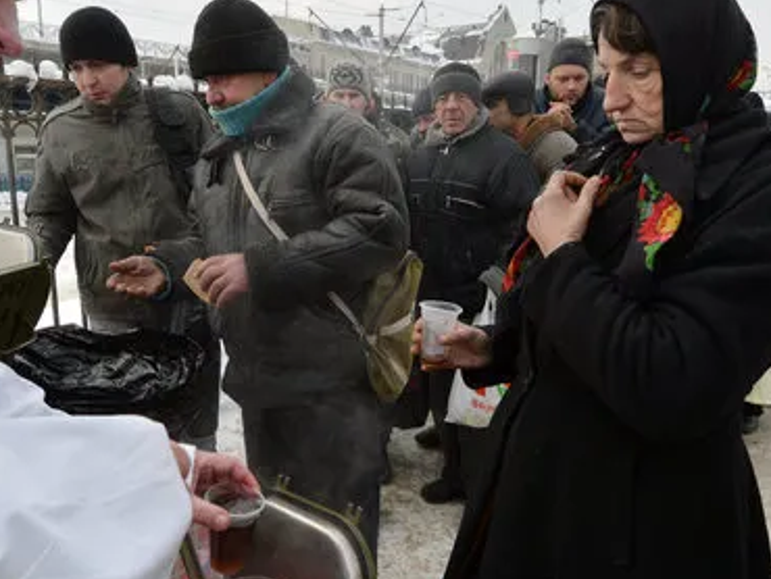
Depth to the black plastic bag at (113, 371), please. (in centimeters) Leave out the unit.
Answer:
185.3
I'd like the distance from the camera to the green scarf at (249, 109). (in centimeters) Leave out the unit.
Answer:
174.3
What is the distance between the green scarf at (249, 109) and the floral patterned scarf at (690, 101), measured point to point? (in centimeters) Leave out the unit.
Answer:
88.8
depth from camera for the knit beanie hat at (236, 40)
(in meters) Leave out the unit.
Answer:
1.704
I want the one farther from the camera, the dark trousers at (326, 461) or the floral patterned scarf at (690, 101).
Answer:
dark trousers
